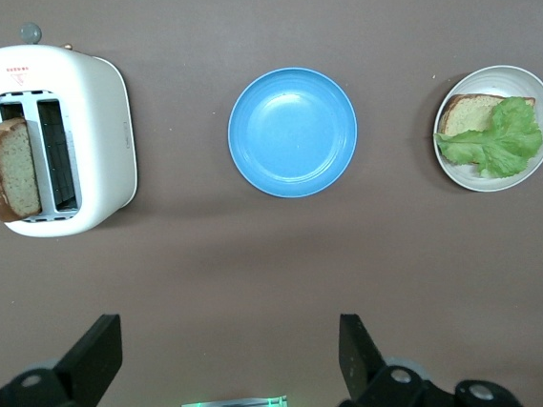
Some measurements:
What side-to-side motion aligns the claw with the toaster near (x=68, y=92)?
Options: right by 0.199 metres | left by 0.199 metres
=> left by 0.199 metres
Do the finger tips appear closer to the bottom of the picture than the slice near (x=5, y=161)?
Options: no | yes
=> yes
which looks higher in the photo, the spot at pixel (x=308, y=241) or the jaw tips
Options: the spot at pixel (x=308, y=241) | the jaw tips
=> the spot at pixel (x=308, y=241)
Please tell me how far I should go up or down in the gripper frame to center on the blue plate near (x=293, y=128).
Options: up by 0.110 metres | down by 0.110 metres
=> up by 0.110 metres
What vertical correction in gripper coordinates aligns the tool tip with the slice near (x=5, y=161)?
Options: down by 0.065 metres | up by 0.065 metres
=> up by 0.065 metres
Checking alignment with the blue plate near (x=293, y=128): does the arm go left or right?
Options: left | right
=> right
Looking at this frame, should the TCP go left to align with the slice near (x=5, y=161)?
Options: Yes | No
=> Yes
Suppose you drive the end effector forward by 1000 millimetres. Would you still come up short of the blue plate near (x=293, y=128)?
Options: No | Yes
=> No
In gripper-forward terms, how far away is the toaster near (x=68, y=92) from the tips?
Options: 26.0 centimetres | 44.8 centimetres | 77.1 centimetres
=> 26.0 centimetres
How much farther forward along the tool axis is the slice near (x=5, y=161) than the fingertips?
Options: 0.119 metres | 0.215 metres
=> 0.215 metres
